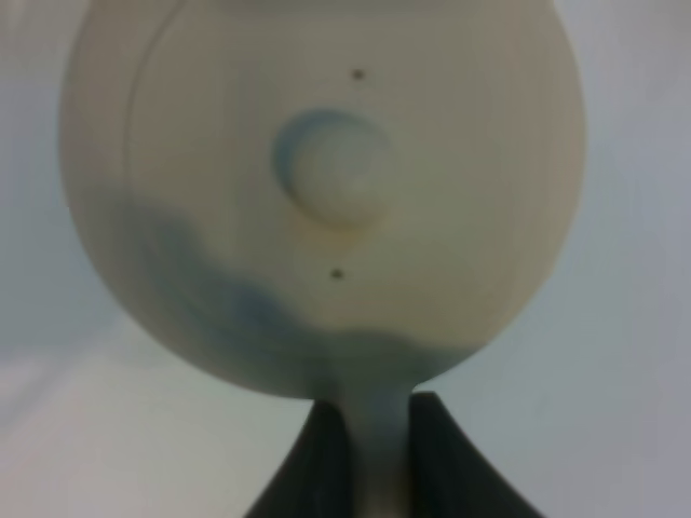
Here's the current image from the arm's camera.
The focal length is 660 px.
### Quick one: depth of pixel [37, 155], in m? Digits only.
0.182

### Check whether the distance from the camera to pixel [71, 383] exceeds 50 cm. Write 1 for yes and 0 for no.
0

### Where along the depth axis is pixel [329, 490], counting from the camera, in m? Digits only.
0.086

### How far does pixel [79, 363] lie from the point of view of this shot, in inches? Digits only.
8.8

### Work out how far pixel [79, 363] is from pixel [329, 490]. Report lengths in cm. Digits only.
16.2

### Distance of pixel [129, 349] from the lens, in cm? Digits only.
23.7

